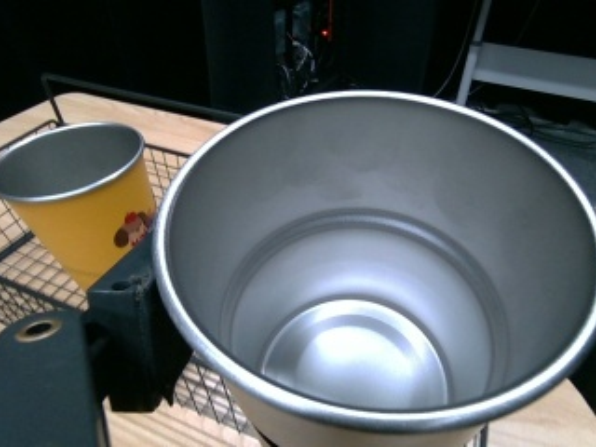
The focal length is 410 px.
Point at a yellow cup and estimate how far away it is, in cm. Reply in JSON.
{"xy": [81, 200], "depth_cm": 21.5}
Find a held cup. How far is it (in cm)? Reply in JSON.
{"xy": [380, 280], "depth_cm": 12.4}
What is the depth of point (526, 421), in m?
0.24
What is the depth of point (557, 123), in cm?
184.7
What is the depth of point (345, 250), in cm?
12.1
